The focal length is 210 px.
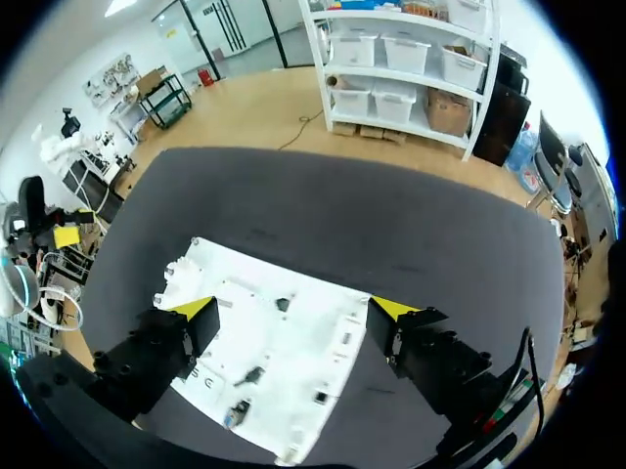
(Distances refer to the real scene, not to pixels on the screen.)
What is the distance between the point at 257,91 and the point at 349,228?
2.490 metres

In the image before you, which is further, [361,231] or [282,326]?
[361,231]

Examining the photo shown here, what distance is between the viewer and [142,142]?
7.756 ft

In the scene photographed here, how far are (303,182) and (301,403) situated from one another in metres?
0.331

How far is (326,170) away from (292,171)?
0.197 ft

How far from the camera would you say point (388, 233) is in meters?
0.273

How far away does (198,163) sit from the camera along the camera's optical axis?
44.7 cm

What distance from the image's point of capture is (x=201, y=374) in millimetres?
211

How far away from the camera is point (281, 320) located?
23.8 centimetres

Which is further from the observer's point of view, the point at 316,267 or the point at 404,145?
the point at 404,145

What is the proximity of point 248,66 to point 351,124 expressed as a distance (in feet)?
7.594

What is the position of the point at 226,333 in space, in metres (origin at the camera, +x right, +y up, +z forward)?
(-0.098, -0.139, 0.234)

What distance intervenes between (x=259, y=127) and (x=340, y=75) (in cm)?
86.2

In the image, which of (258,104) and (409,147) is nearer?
(409,147)

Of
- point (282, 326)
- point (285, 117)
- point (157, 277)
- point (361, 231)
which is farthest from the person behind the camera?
point (285, 117)

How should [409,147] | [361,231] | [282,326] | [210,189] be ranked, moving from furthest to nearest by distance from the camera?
[409,147] → [210,189] → [361,231] → [282,326]

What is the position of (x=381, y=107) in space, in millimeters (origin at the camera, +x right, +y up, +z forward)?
(518, 776, 1098)

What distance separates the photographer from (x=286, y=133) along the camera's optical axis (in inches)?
59.36

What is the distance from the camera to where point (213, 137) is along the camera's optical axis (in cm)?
172.8

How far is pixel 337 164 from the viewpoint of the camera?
0.352m

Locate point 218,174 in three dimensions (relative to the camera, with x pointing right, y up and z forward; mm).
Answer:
(-176, 115, 406)

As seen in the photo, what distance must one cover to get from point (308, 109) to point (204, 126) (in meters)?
1.159

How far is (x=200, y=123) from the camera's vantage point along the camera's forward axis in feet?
6.476
